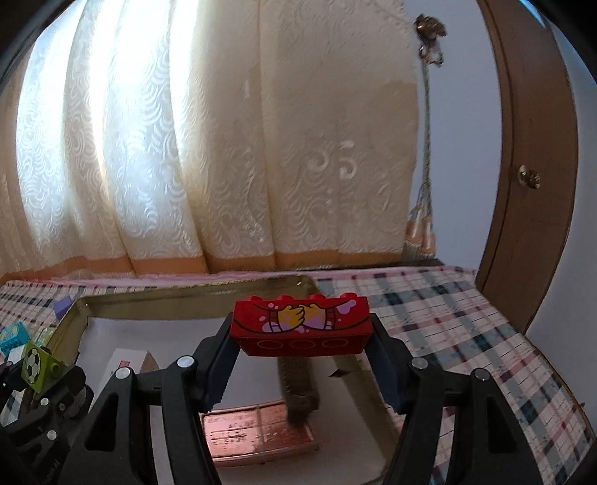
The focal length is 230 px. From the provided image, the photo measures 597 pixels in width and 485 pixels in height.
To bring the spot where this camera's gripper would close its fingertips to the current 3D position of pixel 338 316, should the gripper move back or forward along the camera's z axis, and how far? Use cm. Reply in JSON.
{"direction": "back", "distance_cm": 3.3}

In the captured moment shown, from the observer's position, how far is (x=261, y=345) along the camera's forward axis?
0.10m

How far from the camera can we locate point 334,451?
10.7 centimetres

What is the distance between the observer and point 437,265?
1.154ft

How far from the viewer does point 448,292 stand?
0.909 ft

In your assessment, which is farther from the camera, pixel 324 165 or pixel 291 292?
pixel 324 165

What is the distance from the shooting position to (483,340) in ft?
0.62

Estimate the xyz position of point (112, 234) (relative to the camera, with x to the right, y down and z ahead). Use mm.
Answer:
(-300, -35, 273)

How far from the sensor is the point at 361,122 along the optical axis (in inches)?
9.53

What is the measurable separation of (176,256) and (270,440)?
0.28 metres

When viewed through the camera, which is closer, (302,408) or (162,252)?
(302,408)

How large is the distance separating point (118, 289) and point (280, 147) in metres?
0.32

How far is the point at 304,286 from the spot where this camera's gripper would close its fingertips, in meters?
0.10

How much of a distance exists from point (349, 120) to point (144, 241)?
329 millimetres

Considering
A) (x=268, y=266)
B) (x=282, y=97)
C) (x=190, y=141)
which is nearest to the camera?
(x=282, y=97)

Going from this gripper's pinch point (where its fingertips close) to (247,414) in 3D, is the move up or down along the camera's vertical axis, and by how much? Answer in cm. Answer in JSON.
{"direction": "down", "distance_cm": 6.7}

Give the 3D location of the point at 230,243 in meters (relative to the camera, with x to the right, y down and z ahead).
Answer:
(-0.098, -0.019, 0.307)

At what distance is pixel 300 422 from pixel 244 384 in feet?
0.21

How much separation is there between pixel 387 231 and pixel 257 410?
296 mm

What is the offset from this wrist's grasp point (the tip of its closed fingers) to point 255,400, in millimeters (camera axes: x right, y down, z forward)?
(-36, 73, 19)

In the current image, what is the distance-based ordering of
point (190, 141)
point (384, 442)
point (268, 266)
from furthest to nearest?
1. point (268, 266)
2. point (190, 141)
3. point (384, 442)

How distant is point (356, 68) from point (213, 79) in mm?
173

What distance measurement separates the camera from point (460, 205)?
38.7 cm

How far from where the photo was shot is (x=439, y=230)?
1.316ft

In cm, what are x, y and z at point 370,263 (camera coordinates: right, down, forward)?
(11.0, 1.0, 35.2)

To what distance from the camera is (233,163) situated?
0.837ft

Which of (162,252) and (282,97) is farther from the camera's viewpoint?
(162,252)
